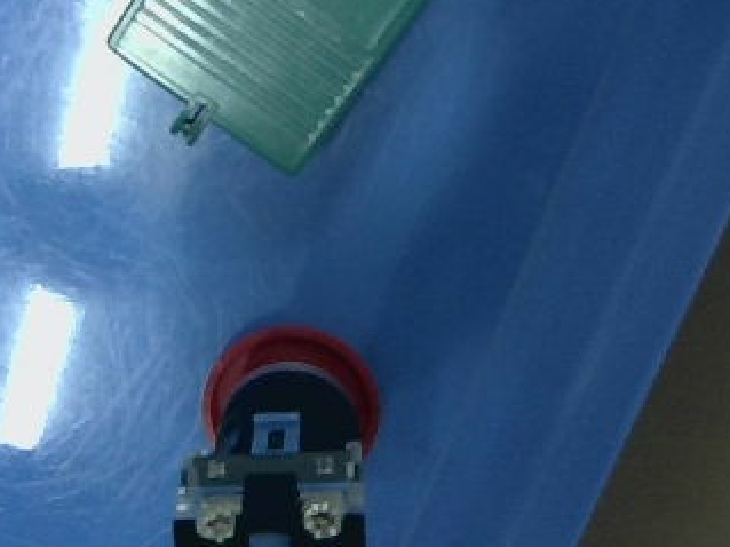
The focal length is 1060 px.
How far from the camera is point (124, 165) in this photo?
222mm

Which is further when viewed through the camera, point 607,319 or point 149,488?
point 149,488

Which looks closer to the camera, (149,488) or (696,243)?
(696,243)

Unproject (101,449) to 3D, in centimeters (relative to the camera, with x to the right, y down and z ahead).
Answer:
(-6.0, 4.0, 24.2)

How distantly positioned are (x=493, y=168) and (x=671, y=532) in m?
0.098

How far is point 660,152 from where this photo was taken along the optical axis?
0.667 ft

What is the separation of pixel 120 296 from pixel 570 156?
0.332 feet

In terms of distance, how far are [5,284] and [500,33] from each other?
0.390 ft

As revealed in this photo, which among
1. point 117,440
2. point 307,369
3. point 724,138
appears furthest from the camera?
point 117,440

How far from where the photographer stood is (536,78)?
21.9cm

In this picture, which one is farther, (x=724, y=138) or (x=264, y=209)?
(x=264, y=209)

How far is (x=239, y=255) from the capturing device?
22.8 cm

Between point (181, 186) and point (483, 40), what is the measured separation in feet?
0.230

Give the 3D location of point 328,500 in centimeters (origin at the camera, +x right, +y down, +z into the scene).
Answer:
(-0.6, 3.5, 16.5)

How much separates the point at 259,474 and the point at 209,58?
0.073 meters

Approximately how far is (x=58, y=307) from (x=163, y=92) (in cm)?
5.4

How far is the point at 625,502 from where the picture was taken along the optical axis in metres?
0.251

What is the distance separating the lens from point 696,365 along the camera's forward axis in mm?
242

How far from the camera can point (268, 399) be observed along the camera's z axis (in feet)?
0.673

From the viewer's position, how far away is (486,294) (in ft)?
0.763

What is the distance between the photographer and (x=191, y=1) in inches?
7.25

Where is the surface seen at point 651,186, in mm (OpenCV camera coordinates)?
(54, -17, 204)

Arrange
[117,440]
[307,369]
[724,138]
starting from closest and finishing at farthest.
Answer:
[724,138]
[307,369]
[117,440]
